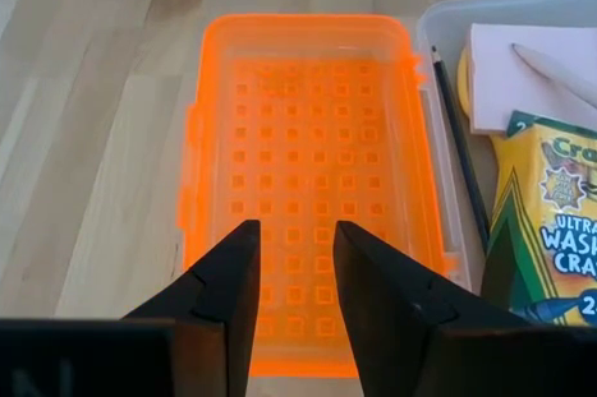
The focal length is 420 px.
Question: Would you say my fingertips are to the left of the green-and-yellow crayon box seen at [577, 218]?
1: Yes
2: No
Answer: 1

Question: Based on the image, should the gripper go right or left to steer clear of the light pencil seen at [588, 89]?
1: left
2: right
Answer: 1

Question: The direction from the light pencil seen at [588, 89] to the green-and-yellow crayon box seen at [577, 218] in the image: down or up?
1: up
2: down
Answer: 2

